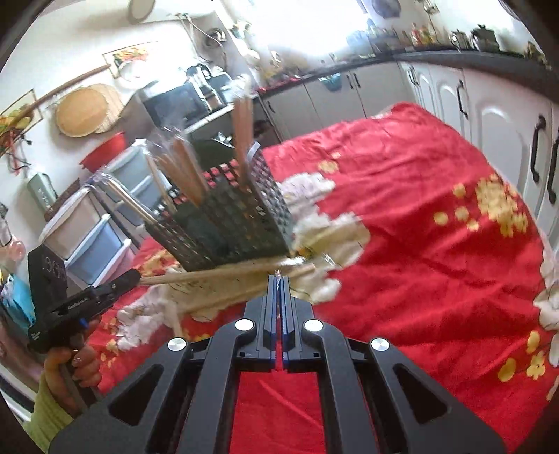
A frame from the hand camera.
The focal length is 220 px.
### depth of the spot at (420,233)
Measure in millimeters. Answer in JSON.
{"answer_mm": 180}

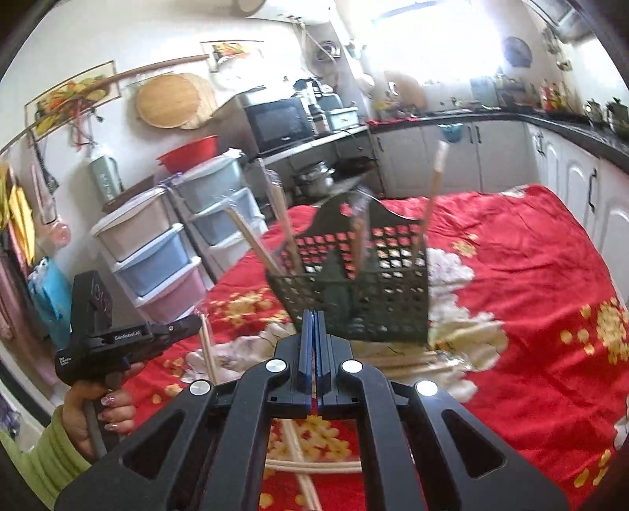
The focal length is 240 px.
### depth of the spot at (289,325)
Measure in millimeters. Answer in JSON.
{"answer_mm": 338}

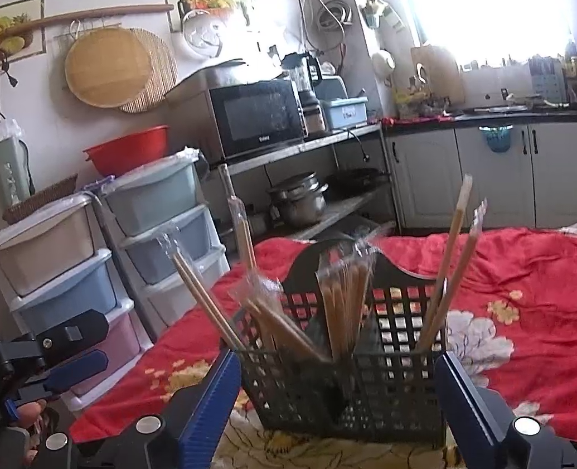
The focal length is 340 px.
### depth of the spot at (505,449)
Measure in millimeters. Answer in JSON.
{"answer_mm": 59}

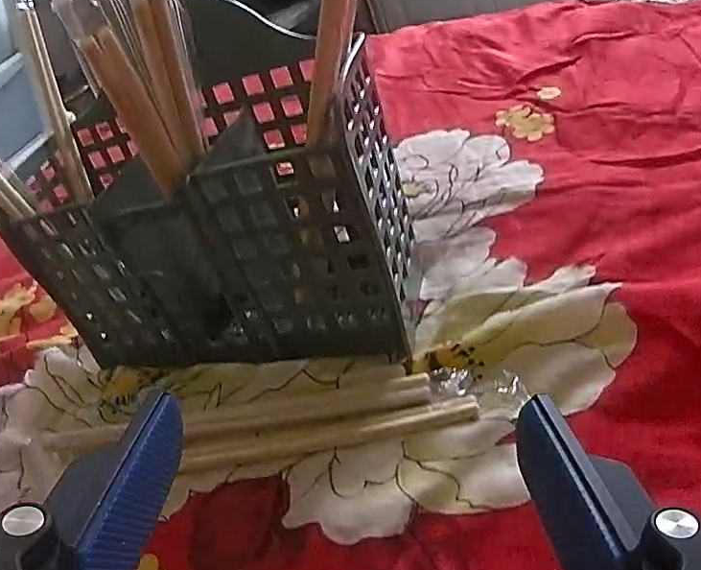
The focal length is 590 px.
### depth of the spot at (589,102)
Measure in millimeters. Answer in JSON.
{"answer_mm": 349}

